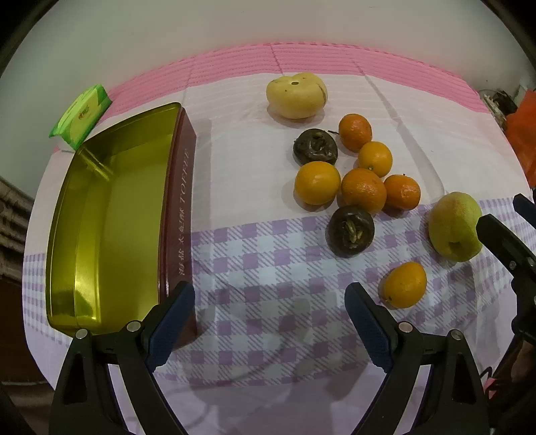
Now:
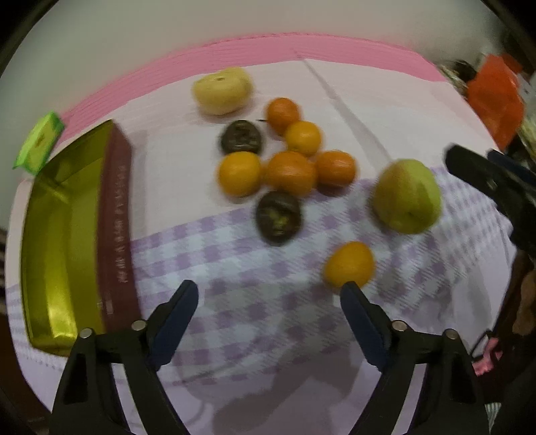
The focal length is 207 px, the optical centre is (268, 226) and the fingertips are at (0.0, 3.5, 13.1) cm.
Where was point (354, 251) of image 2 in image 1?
[413, 270]
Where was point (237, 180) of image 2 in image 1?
[317, 189]
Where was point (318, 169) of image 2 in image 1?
[387, 190]
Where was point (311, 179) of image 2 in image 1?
[383, 199]
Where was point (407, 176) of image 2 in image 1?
[462, 209]
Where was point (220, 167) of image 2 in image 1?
[298, 173]
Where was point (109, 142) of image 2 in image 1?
[177, 126]
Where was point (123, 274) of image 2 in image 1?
[182, 266]
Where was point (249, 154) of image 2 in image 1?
[329, 166]
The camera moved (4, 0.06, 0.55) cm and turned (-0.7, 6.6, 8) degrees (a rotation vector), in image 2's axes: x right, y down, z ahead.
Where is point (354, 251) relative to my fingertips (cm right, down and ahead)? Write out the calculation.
Same point in image 1: (413, 270)
Lens distortion: too large to triangulate
Estimated depth ≈ 13.6 cm
Right of the camera ≈ 6.1 cm
Down from the camera ≈ 1.7 cm
From the fingertips = (right, down, depth) - fingertips = (6.1, 1.7, 13.6) - (0.0, 3.5, 13.1) = (6.1, -1.8, 0.5) cm
If I closed now, would that point be between the fingertips? no
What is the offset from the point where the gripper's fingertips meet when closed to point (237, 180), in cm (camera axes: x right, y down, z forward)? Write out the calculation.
Same point in image 1: (317, 189)
Lens distortion: small
Without the rotation = (317, 189) rotated by (0.7, -6.6, -8) degrees = (287, 182)
Disparity in x = 287 - 237 = 50 px
Pixels from centre = 287 - 268 = 19 px
Depth = (focal length · move right - pixels from centre · move ahead) / disparity = (207 · 4 - 19 · 0.55) / 50 = (828 - 10.45) / 50 = 817.55 / 50 = 16.4 cm
Right of the camera ≈ -2.5 cm
Down from the camera ≈ -3.8 cm
From the fingertips = (right, down, depth) - fingertips = (-2.5, -3.8, 16.4) - (0.0, 3.5, 13.1) = (-2.5, -7.3, 3.3) cm
If I closed now, would that point be between the fingertips? no
